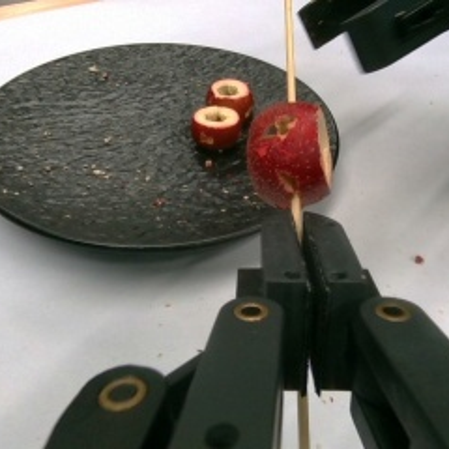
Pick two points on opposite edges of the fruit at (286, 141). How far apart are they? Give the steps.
Real size ~ 2.1 cm
Endpoints: (280, 103), (295, 195)
Size in the image = sqrt((295 - 280)**2 + (195 - 103)**2) = 93 px
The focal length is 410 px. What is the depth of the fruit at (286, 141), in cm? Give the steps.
Distance from the camera = focal length * real size / size in the image = 410 * 2.1 / 93 = 9.3 cm
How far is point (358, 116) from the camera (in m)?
0.306
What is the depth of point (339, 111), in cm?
31.0
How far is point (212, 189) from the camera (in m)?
0.217
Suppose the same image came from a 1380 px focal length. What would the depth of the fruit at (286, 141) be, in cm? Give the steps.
Distance from the camera = focal length * real size / size in the image = 1380 * 2.1 / 93 = 31.2 cm
